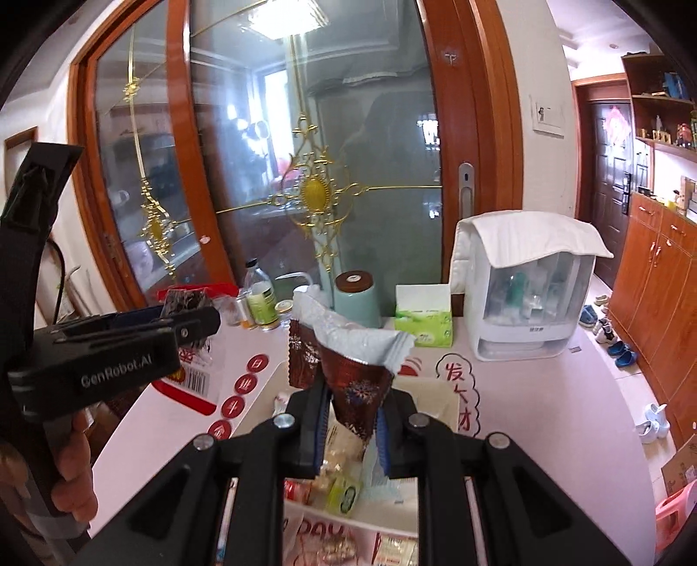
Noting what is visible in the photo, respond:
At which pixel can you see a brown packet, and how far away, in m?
[349, 379], 0.090 m

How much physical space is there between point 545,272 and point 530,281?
0.118 ft

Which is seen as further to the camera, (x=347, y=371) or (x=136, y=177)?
(x=136, y=177)

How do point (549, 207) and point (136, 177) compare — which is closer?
point (549, 207)

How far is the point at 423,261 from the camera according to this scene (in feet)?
2.110

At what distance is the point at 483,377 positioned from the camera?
1.554ft

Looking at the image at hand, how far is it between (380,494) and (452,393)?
0.192 meters

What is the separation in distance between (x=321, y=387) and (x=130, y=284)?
1.334 metres

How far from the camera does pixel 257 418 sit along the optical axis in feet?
1.272

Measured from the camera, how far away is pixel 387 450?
69mm

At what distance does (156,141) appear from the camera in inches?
23.97

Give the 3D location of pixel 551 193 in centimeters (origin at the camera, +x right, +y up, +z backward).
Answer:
(46.4, 24.5, -44.5)

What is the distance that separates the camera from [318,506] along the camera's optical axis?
0.292 metres

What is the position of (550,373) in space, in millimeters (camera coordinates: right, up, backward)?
(429, -158, -433)

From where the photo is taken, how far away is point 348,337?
0.095 metres

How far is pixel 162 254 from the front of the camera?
0.815m

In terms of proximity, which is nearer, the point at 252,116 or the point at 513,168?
the point at 513,168

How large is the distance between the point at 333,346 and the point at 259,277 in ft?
1.992
